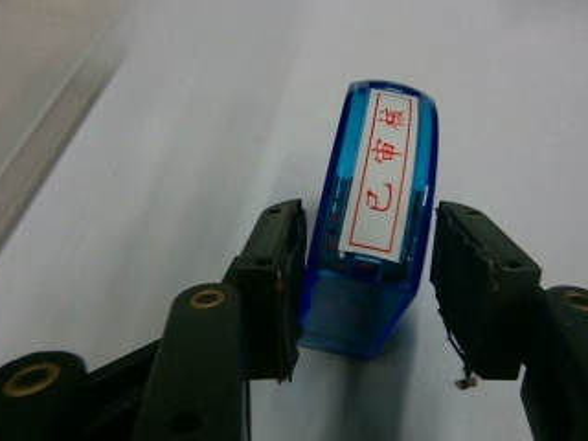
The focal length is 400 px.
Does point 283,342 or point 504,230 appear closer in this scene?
point 283,342

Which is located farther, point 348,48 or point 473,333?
point 348,48

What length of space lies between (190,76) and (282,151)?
52mm

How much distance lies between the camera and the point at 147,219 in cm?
13.1

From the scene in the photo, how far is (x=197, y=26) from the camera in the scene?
177 millimetres

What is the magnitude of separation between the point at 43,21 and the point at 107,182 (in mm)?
91

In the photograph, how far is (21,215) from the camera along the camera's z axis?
0.131m

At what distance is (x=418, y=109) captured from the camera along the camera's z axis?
0.076 m

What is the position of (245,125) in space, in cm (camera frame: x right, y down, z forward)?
(-1.8, -3.5, 15.1)

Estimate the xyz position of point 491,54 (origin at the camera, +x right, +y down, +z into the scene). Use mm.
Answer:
(90, -76, 172)

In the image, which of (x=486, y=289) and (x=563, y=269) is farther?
(x=563, y=269)

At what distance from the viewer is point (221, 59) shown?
6.59 inches

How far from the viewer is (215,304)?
2.66 inches

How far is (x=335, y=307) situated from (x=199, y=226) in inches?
2.67

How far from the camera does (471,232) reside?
78mm

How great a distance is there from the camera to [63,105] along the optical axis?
15.4 cm

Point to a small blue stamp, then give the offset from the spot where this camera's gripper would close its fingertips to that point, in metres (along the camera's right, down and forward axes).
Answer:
(375, 175), offset (-0.006, -0.015, -0.043)

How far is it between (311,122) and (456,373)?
3.92 inches
